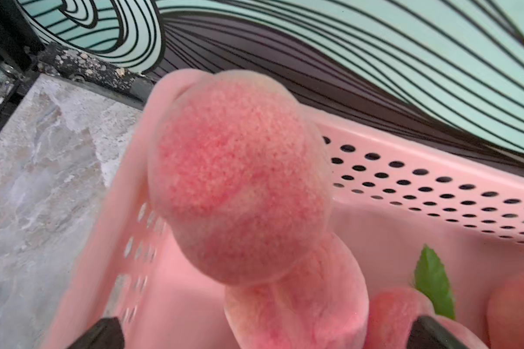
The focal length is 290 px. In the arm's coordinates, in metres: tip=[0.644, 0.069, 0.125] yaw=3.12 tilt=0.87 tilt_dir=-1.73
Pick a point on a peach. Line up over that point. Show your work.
Peach: pixel (295, 319)
Where the gripper would land: (248, 319)
Gap right in the image ≈ 0.020 m
Gap up in the image ≈ 0.000 m
Image right, in the arm's axes = (cos(yaw), sin(yaw)) = (cos(3.12), sin(3.12)) = (-1.000, 0.022)
Image up, in the arm's axes = (-sin(yaw), cos(yaw)) = (-0.022, -1.000)
Move = gap right × image right + gap up × image up = 0.020 × (-1.000, 0.022) + 0.000 × (-0.022, -1.000) = (-0.020, 0.000) m
Target = tip + move = (0.644, 0.069) + (-0.020, 0.000) = (0.624, 0.069) m
Length of the move = √((-0.020)² + 0.000²) = 0.02000 m
Lined up to begin with (within 0.02 m)? 0.02000 ≥ 0.02, so no
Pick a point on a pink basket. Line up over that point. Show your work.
Pink basket: pixel (501, 225)
Where the gripper would land: (248, 319)
Gap right in the image ≈ 0.177 m
Gap up in the image ≈ 0.049 m
Image right, in the arm's axes = (cos(yaw), sin(yaw)) = (cos(3.12), sin(3.12)) = (-1.000, 0.022)
Image up, in the arm's axes = (-sin(yaw), cos(yaw)) = (-0.022, -1.000)
Move = gap right × image right + gap up × image up = 0.177 × (-1.000, 0.022) + 0.049 × (-0.022, -1.000) = (-0.178, -0.045) m
Target = tip + move = (0.644, 0.069) + (-0.178, -0.045) = (0.466, 0.024) m
Length of the move = √((-0.178)² + (-0.045)²) = 0.184 m
Lined up to begin with (within 0.02 m)? 0.184 ≥ 0.02, so no
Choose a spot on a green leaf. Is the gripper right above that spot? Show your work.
Green leaf: pixel (429, 273)
Where the gripper would land: (248, 319)
Gap right in the image ≈ 0.111 m
Gap up in the image ≈ 0.019 m
Image right, in the arm's axes = (cos(yaw), sin(yaw)) = (cos(3.12), sin(3.12)) = (-1.000, 0.022)
Image up, in the arm's axes = (-sin(yaw), cos(yaw)) = (-0.022, -1.000)
Move = gap right × image right + gap up × image up = 0.111 × (-1.000, 0.022) + 0.019 × (-0.022, -1.000) = (-0.111, -0.017) m
Target = tip + move = (0.644, 0.069) + (-0.111, -0.017) = (0.533, 0.052) m
Length of the move = √((-0.111)² + (-0.017)²) = 0.112 m
Lined up (within 0.02 m)? 0.112 ≥ 0.02, so no
